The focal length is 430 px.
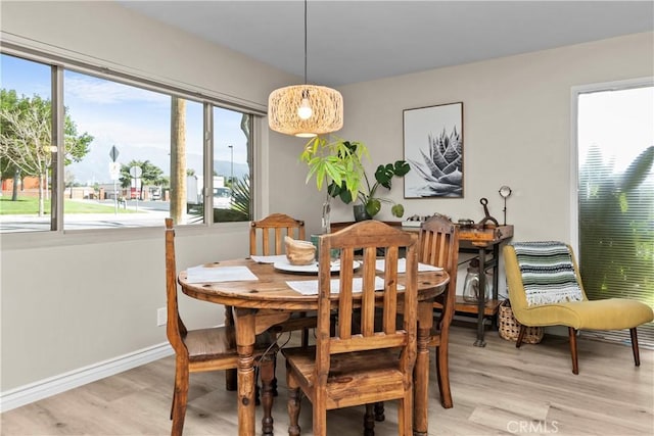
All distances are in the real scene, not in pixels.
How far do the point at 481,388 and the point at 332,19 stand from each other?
2.58 meters

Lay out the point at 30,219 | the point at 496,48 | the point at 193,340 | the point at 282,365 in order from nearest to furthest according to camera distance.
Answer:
the point at 193,340, the point at 30,219, the point at 282,365, the point at 496,48

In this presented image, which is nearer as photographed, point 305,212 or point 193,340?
point 193,340

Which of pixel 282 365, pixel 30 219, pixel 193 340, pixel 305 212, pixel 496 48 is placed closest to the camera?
pixel 193 340

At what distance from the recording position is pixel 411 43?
342 centimetres

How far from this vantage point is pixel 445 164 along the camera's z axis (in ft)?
13.3

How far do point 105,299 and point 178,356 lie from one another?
1206 millimetres

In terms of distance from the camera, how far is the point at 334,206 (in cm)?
482

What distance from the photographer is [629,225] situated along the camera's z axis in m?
3.36

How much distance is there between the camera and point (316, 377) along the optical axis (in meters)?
1.56

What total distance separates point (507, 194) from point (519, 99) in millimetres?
832

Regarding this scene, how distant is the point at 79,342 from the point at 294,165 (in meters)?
2.49

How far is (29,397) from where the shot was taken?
2.34 m

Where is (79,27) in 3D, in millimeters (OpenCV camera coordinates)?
(-1486, -1146, 2551)

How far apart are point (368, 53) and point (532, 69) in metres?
1.41

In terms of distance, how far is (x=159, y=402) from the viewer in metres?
2.35

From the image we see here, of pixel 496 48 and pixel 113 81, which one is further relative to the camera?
pixel 496 48

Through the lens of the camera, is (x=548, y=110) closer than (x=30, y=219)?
No

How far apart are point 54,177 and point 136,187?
57 centimetres

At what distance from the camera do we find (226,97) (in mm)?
3562

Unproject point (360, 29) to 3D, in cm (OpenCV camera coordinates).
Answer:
(24, -139, 313)

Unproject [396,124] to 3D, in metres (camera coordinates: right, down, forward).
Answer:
(0.71, -0.96, 4.34)

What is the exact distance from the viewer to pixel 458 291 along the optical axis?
4098 mm
